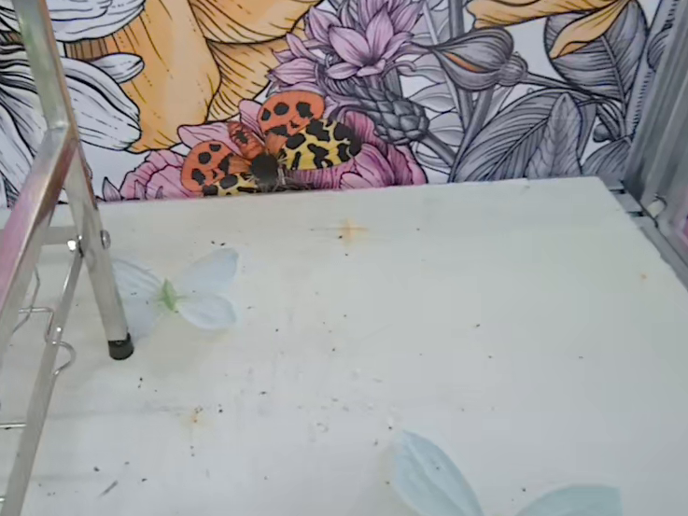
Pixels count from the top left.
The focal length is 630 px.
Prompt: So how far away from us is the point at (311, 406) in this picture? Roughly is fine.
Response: 36 cm

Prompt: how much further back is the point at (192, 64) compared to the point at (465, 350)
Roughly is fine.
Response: 8 cm

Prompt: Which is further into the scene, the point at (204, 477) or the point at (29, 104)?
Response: the point at (29, 104)

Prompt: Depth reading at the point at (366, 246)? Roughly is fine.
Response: 48 cm

